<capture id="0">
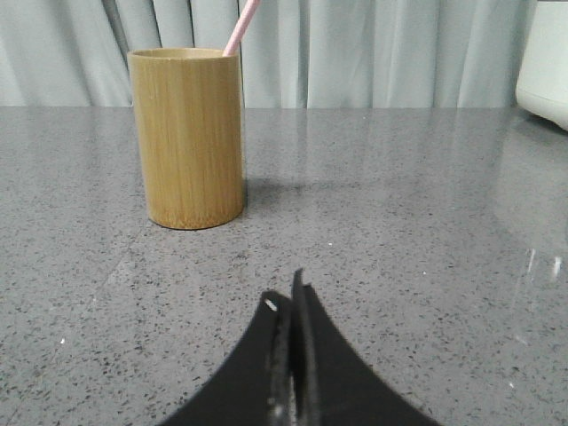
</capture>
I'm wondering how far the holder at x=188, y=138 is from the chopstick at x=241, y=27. 92 millimeters
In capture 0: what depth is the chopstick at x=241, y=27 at 324 millimeters
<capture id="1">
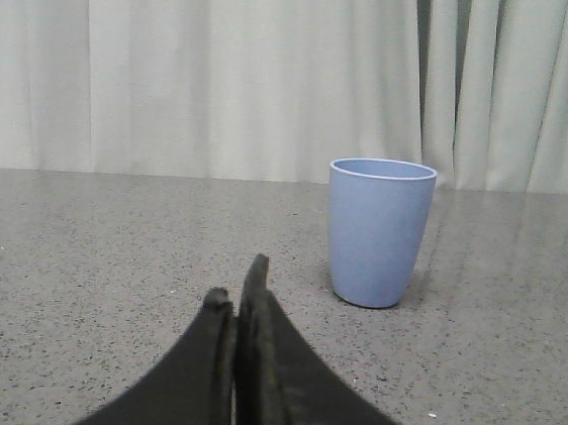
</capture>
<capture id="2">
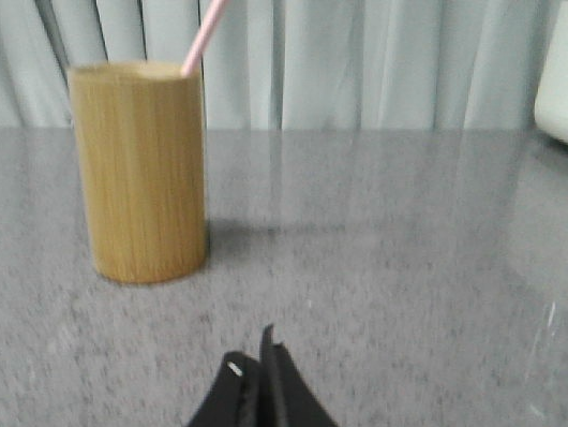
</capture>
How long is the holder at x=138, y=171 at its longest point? 150 millimeters
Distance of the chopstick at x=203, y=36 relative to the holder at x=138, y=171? 93 millimeters
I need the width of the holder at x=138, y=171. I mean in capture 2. 76 millimeters
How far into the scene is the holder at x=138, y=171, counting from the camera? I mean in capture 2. 319 millimeters
